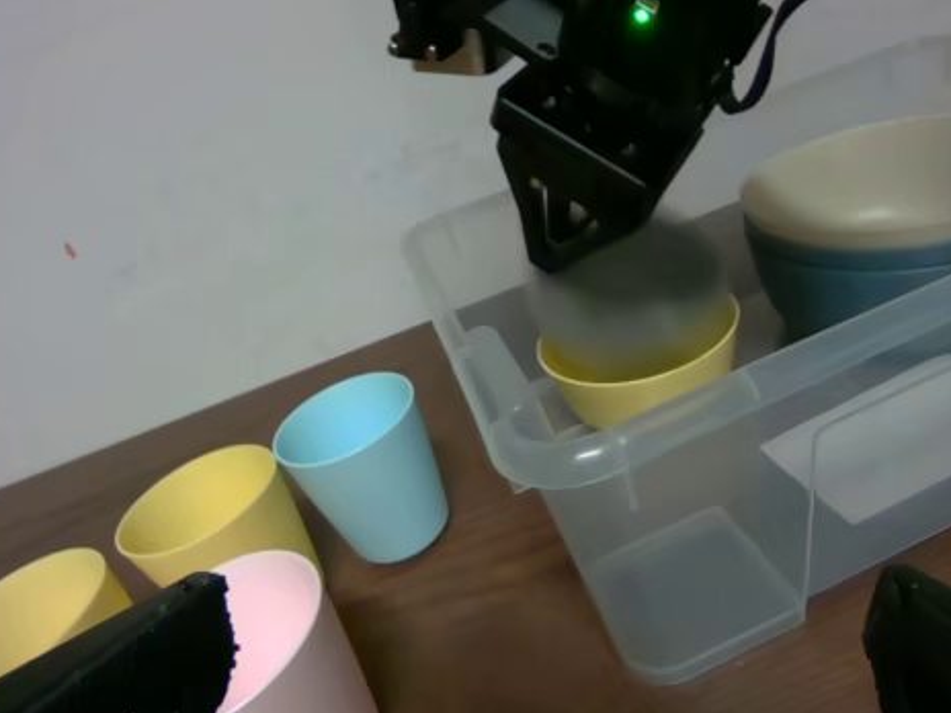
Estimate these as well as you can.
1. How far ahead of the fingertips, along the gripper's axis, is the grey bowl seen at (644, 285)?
It's 10.2 in.
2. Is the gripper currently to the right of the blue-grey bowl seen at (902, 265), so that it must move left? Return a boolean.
false
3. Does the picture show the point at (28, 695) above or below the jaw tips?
The point at (28, 695) appears below the jaw tips in the picture.
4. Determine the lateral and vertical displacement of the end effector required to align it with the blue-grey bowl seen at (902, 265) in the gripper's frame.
Shift 7.0 in to the right and 0.9 in down.
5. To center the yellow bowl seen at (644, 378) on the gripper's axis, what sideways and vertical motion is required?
To line the gripper up with the yellow bowl seen at (644, 378) in its own frame, it should move 2.3 in to the right and 3.5 in down.
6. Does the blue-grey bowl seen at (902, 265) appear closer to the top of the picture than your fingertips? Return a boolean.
True.
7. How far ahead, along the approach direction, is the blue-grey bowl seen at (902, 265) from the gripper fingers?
Roughly 9.4 in ahead of the tips.
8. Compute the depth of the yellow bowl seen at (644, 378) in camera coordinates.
Roughly 14.1 in from the viewpoint.
